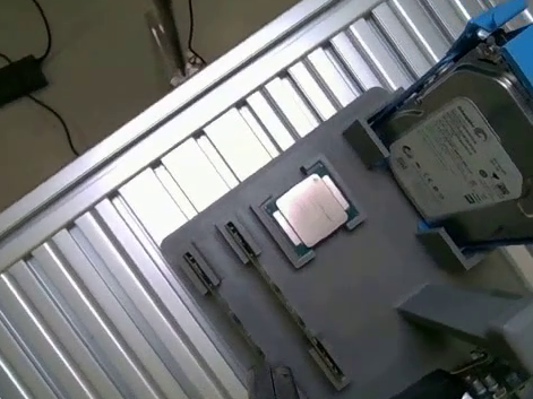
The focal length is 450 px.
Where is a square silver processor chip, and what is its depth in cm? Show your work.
Pixel: (310, 213)
Edge pixels: (284, 231), (339, 190)
Apparent span = √((339 − 284)² + (231 − 190)²) = 69 px
Physical span ≈ 5.0 cm
Depth = focal length × physical span ÷ apparent span = 450 × 5.0 ÷ 69 = 32.6 cm
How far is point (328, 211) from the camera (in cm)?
31.8
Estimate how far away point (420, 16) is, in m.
0.344
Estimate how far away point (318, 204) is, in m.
0.318
